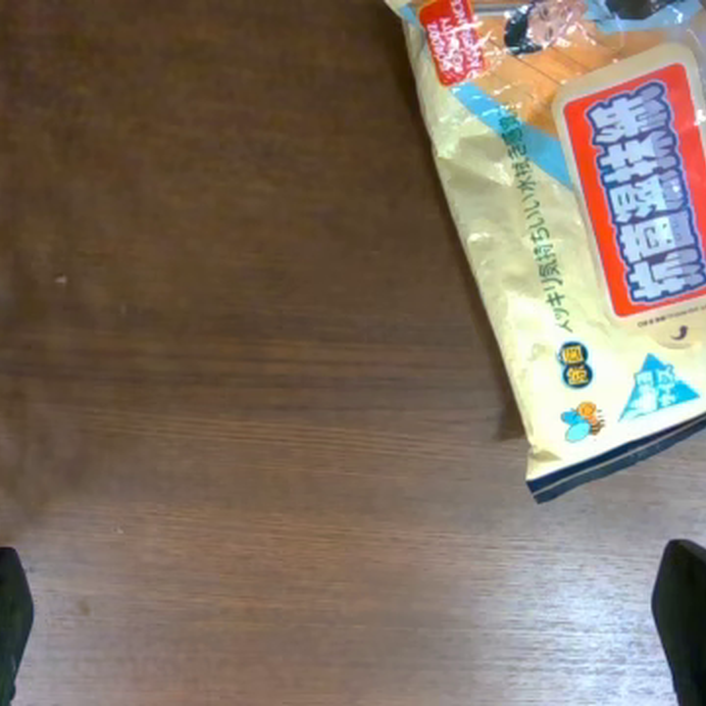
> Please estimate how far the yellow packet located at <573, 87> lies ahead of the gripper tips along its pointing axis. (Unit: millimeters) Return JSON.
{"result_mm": 182}
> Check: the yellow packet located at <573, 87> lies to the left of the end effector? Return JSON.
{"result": false}
